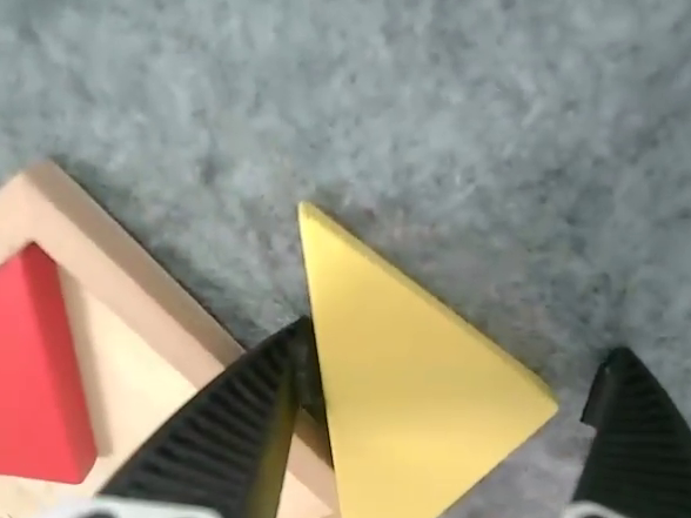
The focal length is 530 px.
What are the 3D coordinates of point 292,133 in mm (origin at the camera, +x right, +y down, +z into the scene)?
(-10, -24, 102)

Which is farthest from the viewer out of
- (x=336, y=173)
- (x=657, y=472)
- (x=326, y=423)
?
(x=326, y=423)

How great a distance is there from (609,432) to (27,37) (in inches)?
4.90

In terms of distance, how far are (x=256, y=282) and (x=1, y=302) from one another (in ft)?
0.18

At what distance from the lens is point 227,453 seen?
0.09m

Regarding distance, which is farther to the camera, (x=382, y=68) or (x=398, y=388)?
(x=398, y=388)

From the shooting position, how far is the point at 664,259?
0.11 metres

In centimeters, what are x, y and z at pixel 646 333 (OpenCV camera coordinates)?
(6.8, 1.7, 12.0)

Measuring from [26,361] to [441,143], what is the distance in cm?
10.5

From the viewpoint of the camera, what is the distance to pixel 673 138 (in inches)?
3.76

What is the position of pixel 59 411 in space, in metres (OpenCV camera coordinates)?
(-0.071, 0.038, 0.134)

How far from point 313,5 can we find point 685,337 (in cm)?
10.6

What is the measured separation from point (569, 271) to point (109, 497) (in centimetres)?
9.4

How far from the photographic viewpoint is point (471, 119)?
3.83 inches

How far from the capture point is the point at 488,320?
0.12 meters

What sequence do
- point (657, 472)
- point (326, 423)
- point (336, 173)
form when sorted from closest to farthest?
point (657, 472), point (336, 173), point (326, 423)

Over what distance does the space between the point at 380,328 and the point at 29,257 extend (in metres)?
0.07

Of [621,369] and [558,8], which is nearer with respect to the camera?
[558,8]

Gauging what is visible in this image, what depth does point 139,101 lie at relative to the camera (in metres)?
0.10

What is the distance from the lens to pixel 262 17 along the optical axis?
91 millimetres

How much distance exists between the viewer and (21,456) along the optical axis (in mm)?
143

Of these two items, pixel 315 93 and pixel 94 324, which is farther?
pixel 94 324

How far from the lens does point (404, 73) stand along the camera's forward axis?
94 mm
